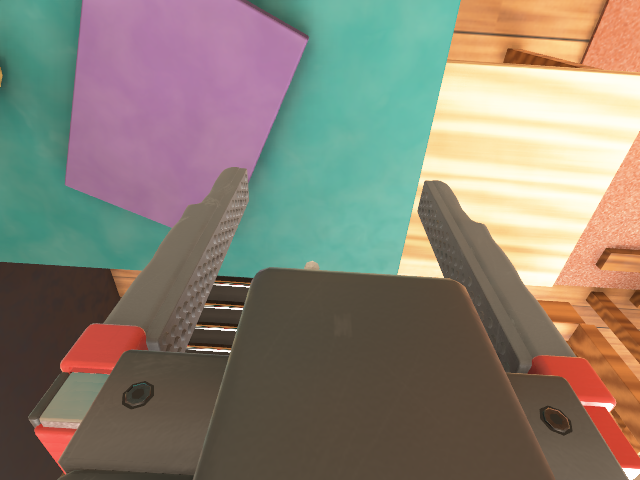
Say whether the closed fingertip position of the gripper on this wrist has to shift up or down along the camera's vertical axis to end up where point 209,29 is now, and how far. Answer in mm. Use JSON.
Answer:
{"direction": "up", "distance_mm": 136}

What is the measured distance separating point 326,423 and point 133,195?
0.371 meters

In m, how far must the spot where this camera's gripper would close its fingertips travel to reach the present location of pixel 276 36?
0.171

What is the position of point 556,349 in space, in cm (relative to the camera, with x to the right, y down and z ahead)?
(5.5, 2.5, 8.2)

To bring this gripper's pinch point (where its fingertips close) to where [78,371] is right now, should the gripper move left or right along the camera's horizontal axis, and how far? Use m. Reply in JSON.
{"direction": "left", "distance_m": 0.054}

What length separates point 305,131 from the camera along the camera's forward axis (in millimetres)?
333

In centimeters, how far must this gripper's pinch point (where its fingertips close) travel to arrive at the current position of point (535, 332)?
10.4

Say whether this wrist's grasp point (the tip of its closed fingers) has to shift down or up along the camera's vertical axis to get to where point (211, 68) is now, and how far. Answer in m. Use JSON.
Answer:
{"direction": "up", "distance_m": 0.114}

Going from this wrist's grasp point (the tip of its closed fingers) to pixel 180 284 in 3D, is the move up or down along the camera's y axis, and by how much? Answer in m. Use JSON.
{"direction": "down", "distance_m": 0.035}

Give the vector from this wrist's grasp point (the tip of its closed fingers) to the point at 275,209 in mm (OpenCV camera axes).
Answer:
(-55, -9, 214)

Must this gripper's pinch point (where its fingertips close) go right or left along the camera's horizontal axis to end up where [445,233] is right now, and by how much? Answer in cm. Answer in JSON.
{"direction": "right", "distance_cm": 3.9}

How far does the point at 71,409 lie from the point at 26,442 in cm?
145.7

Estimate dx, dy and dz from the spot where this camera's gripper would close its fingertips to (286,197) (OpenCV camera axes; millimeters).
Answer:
(-42, -21, 206)

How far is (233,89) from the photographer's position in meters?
0.291

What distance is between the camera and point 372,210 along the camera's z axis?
378 millimetres

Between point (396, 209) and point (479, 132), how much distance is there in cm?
34.5

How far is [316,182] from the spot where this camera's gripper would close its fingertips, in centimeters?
19.9

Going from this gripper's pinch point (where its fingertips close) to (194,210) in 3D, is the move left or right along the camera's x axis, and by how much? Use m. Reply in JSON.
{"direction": "left", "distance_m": 0.052}

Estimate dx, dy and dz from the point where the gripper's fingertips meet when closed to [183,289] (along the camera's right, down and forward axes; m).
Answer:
(-0.043, 0.036, -0.074)

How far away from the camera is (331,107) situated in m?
0.320
